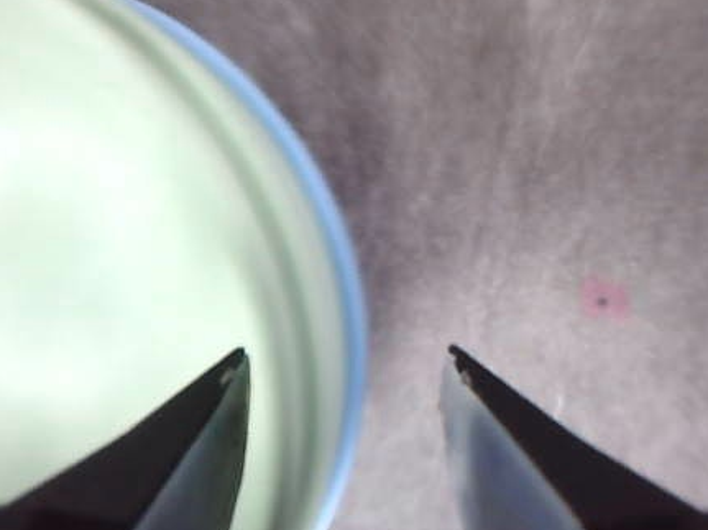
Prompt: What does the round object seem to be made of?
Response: It looks like smooth, glossy plastic or glazed ceramic.

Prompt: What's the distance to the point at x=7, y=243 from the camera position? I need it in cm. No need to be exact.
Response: 18 cm

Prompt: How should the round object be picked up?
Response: Grip it gently by the rim.

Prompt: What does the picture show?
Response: A gripper's two dark fingertips are over a mottled grey-brown surface, beside a pale green round object with a blue rim.

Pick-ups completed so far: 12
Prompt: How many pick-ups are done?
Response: 12 pick-ups

